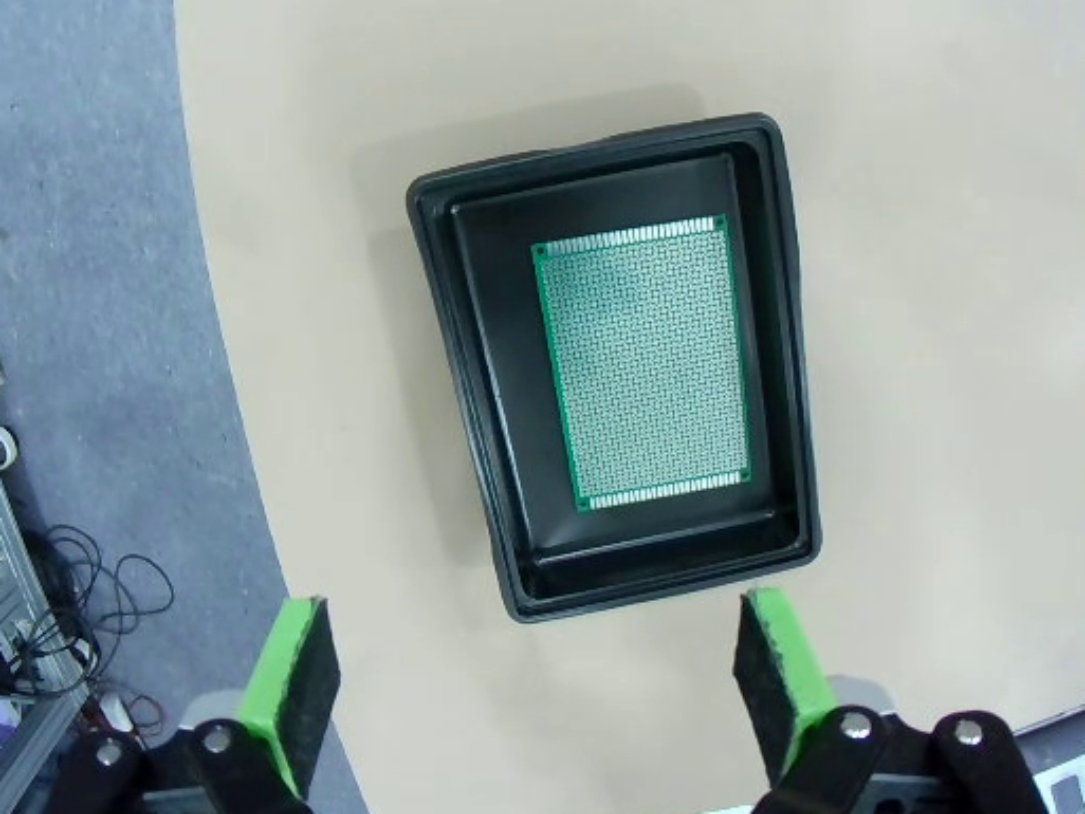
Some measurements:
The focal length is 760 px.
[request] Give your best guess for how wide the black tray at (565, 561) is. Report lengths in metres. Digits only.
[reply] 0.133
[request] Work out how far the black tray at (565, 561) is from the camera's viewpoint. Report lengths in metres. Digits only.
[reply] 0.335
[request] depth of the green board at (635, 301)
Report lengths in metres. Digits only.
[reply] 0.304
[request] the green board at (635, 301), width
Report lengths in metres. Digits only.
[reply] 0.078
